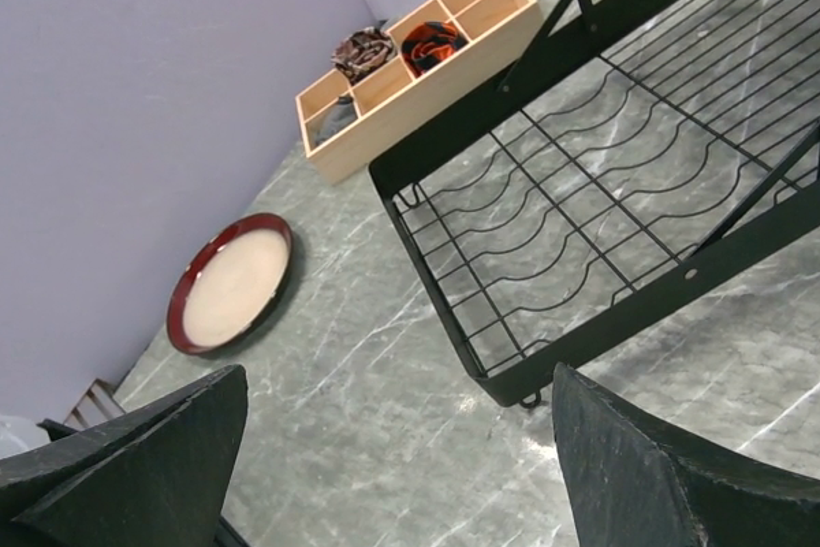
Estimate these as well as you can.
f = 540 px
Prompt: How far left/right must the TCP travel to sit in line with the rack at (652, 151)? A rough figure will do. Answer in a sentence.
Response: The left/right gap between the gripper fingers and the rack at (652, 151) measures 8in right.

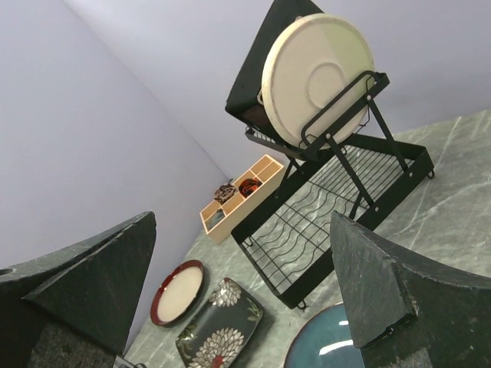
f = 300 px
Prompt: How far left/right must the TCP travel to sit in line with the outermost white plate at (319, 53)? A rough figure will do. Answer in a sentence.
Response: The left/right gap between the gripper fingers and the outermost white plate at (319, 53) measures 4in right.

